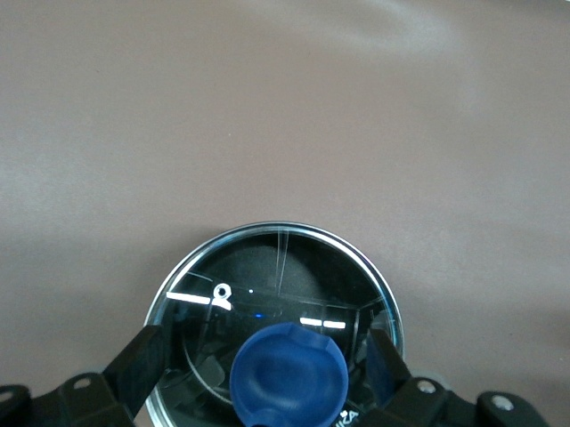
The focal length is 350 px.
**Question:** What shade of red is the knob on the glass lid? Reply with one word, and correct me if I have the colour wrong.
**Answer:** Blue

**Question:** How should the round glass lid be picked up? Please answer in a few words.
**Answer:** By the knob in its middle.

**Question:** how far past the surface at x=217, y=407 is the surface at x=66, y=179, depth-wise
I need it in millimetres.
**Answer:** 64

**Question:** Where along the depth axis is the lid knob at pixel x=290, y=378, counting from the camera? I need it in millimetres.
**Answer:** 168

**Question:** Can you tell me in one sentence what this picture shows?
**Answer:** A round glass lid with a blue knob sits on a plain beige-grey surface, with black gripper fingers on either side of the knob.

